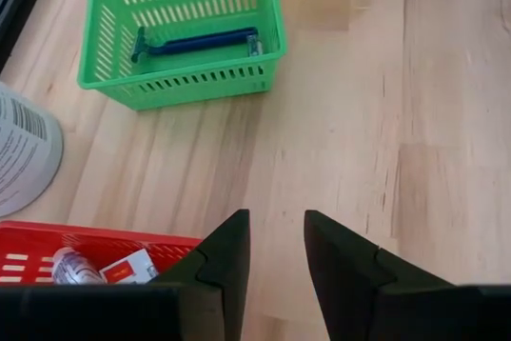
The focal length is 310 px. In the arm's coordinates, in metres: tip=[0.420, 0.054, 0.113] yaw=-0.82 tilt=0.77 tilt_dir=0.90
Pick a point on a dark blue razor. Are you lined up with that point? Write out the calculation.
Dark blue razor: at (201, 41)
Where the gripper would land if it went straight down: (289, 266)
Error right in the image ≈ -0.069 m
Error up in the image ≈ 0.191 m
Image right, in the arm's axes = (cos(yaw), sin(yaw)) = (cos(-0.82), sin(-0.82)) = (0.682, -0.731)
Image up, in the arm's axes = (-sin(yaw), cos(yaw)) = (0.731, 0.682)
Move = error right × image right + error up × image up = -0.069 × (0.682, -0.731) + 0.191 × (0.731, 0.682) = (0.093, 0.181) m
New position = tip + move = (0.420, 0.054) + (0.093, 0.181) = (0.513, 0.235) m
Distance to move = √(0.093² + 0.181²) = 0.203 m
Lined up (within 0.02 m)? 0.203 ≥ 0.02, so no
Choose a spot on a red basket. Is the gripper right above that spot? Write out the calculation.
Red basket: at (9, 255)
Where the gripper would land if it went straight down: (289, 266)
Error right in the image ≈ -0.176 m
Error up in the image ≈ 0.003 m
Image right, in the arm's axes = (cos(yaw), sin(yaw)) = (cos(-0.82), sin(-0.82)) = (0.682, -0.731)
Image up, in the arm's axes = (-sin(yaw), cos(yaw)) = (0.731, 0.682)
Move = error right × image right + error up × image up = -0.176 × (0.682, -0.731) + 0.003 × (0.731, 0.682) = (-0.118, 0.131) m
New position = tip + move = (0.420, 0.054) + (-0.118, 0.131) = (0.302, 0.185) m
Distance to move = √((-0.118)² + 0.131²) = 0.176 m
Lined up (within 0.02 m)? 0.176 ≥ 0.02, so no
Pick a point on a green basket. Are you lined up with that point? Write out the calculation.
Green basket: at (181, 79)
Where the gripper would land if it went straight down: (289, 266)
Error right in the image ≈ -0.071 m
Error up in the image ≈ 0.125 m
Image right, in the arm's axes = (cos(yaw), sin(yaw)) = (cos(-0.82), sin(-0.82)) = (0.682, -0.731)
Image up, in the arm's axes = (-sin(yaw), cos(yaw)) = (0.731, 0.682)
Move = error right × image right + error up × image up = -0.071 × (0.682, -0.731) + 0.125 × (0.731, 0.682) = (0.043, 0.137) m
New position = tip + move = (0.420, 0.054) + (0.043, 0.137) = (0.463, 0.191) m
Distance to move = √(0.043² + 0.137²) = 0.144 m
Lined up (within 0.02 m)? 0.144 ≥ 0.02, so no
